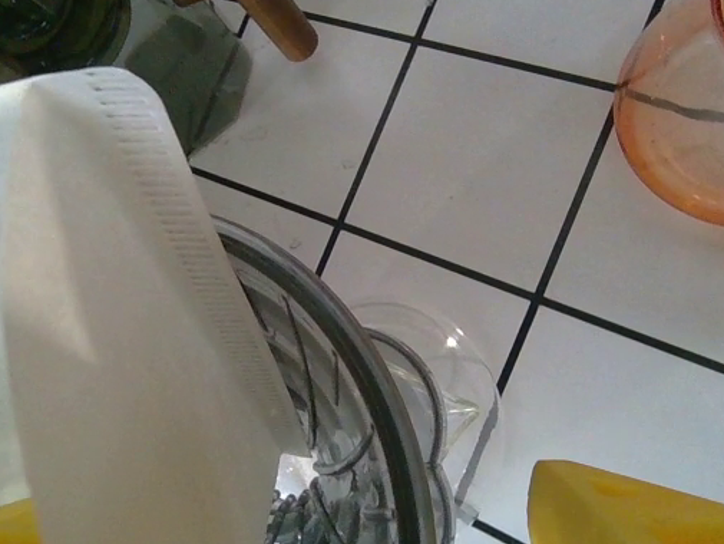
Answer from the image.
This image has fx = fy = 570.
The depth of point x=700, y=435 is 9 in.
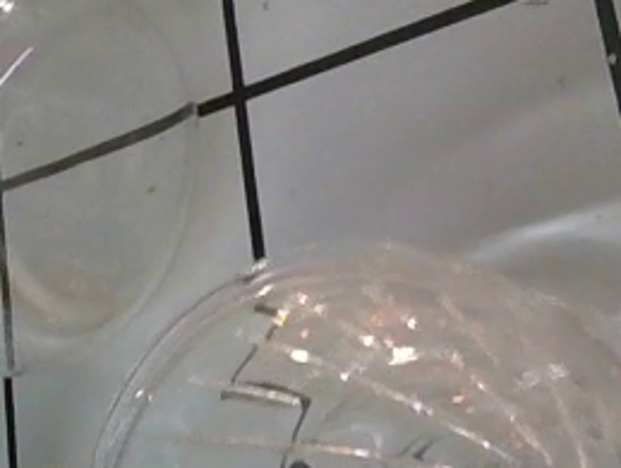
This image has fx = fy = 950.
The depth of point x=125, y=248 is 11 in.
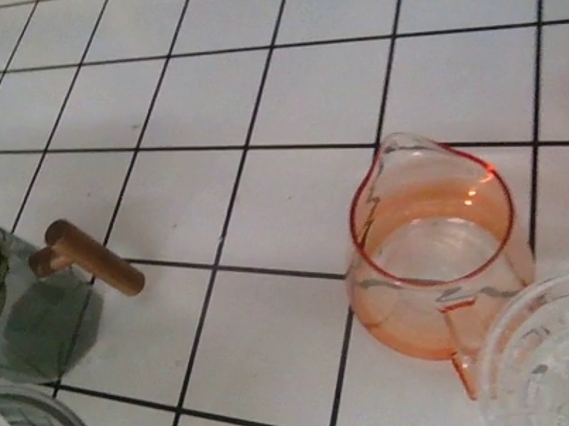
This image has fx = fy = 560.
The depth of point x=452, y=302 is 10 in.
